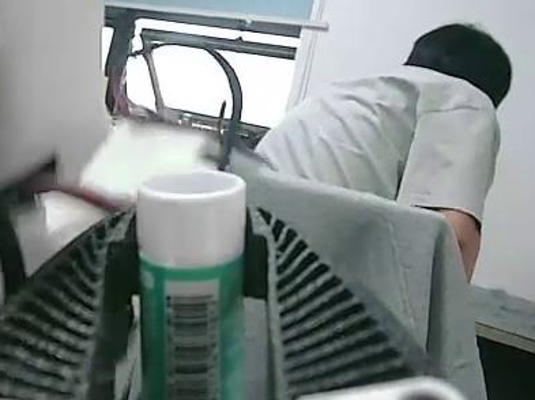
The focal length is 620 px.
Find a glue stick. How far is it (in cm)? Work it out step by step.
Pixel: (192, 324)
Endpoints: (140, 306), (241, 306)
Apparent span = 241 - 140 = 101 px
True span: about 2.0 cm
Distance = focal length * true span / apparent span = 620 * 2.0 / 101 = 12.3 cm
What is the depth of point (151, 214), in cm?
11.6
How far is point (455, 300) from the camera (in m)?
0.568
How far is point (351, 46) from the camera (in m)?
2.229
